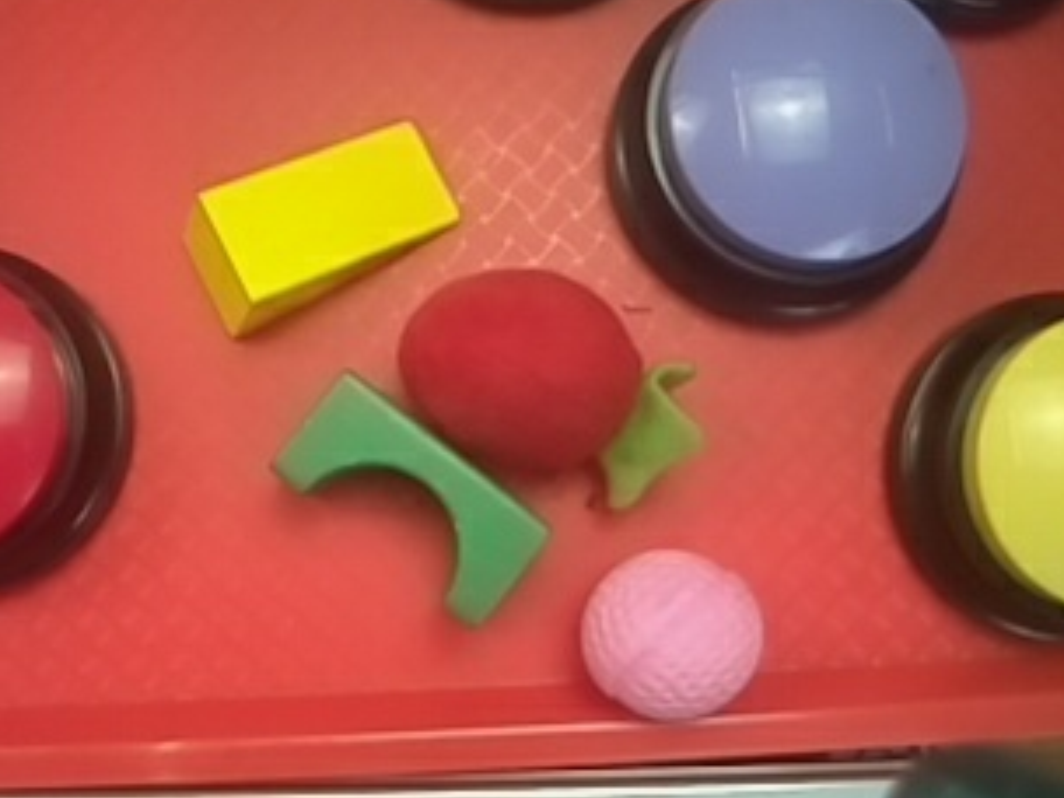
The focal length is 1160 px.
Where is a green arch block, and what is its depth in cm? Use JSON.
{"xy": [442, 481], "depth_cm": 26.4}
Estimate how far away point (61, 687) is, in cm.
28.5
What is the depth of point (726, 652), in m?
0.261
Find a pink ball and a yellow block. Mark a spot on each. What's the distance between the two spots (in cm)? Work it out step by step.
Pink ball: pixel (670, 631), depth ≈ 26.1 cm
Yellow block: pixel (323, 225), depth ≈ 27.9 cm
Difference in the image plane ≈ 12.5 cm
Depth difference = 27.9 - 26.1 = 1.8 cm
Total distance = √(difference in the image plane² + depth difference²) = √(12.5² + 1.8²) = 12.6 cm
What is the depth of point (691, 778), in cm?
28.2
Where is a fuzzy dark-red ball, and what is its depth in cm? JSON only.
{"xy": [523, 365], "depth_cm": 25.5}
